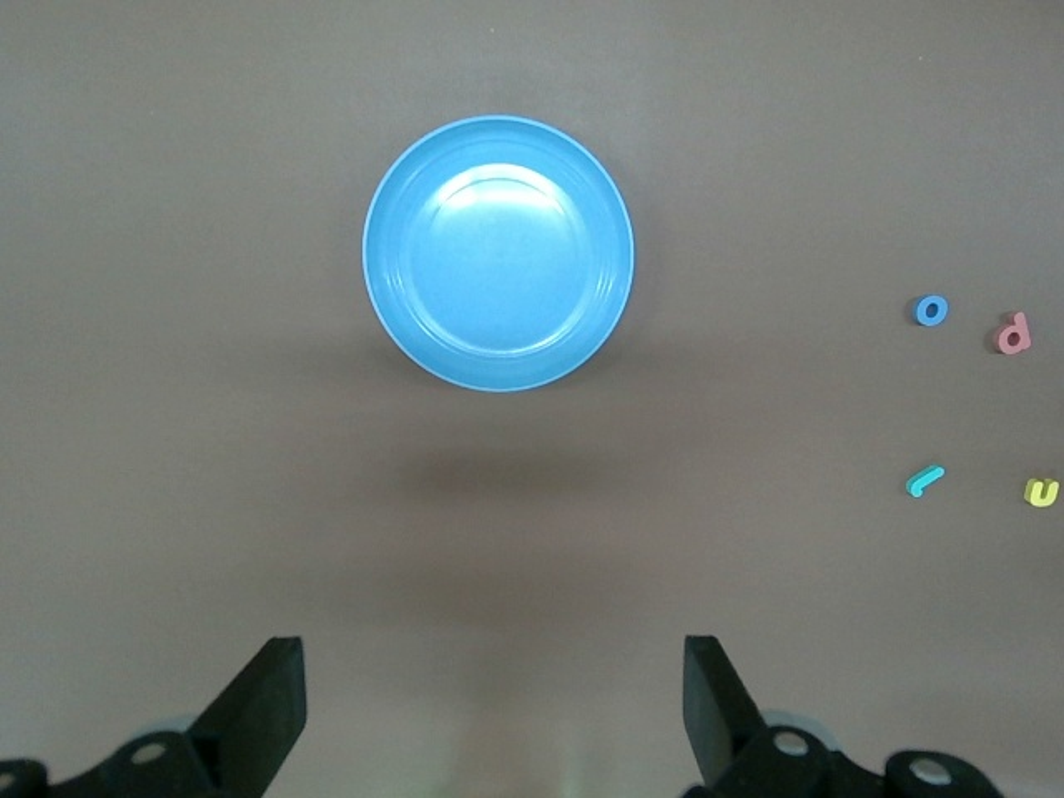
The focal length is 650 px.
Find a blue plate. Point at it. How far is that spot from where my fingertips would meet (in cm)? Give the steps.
Where the fingertips would meet: pixel (496, 649), depth ≈ 16.4 cm
Blue plate: pixel (501, 253), depth ≈ 48.7 cm
Ahead = object depth - fingertip depth = 48.7 - 16.4 = 32.3 cm
Right of the fingertips ≈ -1.7 cm
Down from the fingertips ≈ -17.8 cm
Straight-line distance = sqrt(ahead^2 + right^2 + down^2) = sqrt(32.3^2 + (-1.7)^2 + (-17.8)^2) = 36.9 cm
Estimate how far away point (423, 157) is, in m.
0.456
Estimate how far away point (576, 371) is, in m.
0.518
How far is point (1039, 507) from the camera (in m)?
0.570
